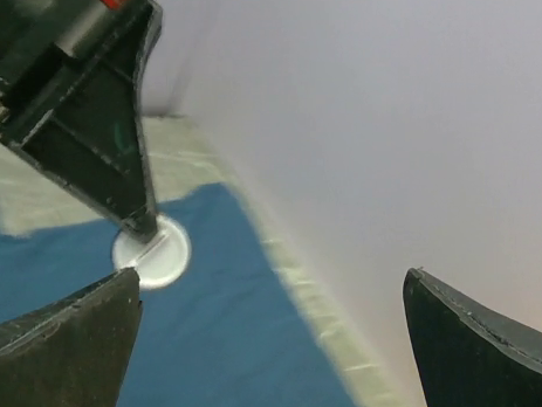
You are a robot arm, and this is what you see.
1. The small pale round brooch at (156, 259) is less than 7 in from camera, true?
No.
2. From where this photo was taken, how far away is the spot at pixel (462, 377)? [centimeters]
9.7 cm.
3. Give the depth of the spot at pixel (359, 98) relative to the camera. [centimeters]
73.1 cm.
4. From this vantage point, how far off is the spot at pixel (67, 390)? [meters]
0.100 m.
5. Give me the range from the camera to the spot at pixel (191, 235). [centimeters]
75.7 cm.
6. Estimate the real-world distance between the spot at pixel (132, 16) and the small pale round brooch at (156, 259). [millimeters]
127 mm.
